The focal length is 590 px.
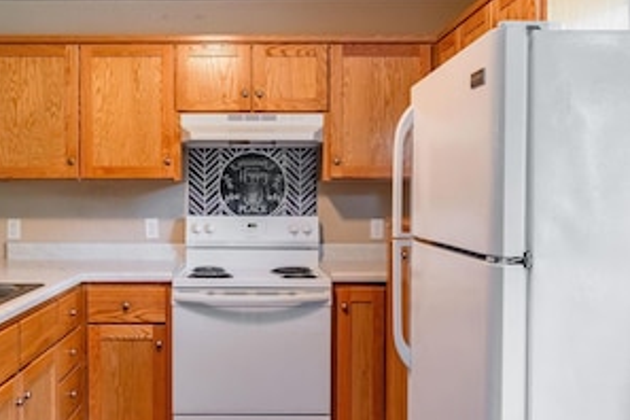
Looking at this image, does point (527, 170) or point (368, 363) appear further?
point (368, 363)

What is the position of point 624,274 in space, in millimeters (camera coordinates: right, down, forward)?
(612, 130, 1271)

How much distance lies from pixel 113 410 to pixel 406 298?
1.49 m

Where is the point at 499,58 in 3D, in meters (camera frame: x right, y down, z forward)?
(0.36, -0.31, 1.24)

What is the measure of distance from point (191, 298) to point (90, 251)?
91 centimetres

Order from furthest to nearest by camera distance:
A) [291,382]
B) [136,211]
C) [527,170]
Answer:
[136,211], [291,382], [527,170]

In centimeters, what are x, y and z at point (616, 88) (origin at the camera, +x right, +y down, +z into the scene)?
(59, -24, 126)

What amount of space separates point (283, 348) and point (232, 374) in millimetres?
265

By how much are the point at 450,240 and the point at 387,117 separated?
1719 millimetres

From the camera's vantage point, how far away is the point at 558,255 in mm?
1252

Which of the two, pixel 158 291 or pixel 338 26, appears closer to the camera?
pixel 158 291

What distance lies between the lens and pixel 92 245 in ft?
10.7

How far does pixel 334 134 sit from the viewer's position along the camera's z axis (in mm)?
3097

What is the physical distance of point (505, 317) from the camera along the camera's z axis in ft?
4.08

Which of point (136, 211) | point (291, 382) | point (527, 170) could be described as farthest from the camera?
point (136, 211)

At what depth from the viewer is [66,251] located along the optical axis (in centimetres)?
323

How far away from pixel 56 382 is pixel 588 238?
205cm

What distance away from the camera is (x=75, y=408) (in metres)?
2.58

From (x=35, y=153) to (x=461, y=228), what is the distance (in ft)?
7.77

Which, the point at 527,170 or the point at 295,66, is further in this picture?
the point at 295,66

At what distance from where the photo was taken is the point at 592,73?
4.11 ft

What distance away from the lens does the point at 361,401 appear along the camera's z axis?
9.49ft

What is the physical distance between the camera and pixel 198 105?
9.86ft
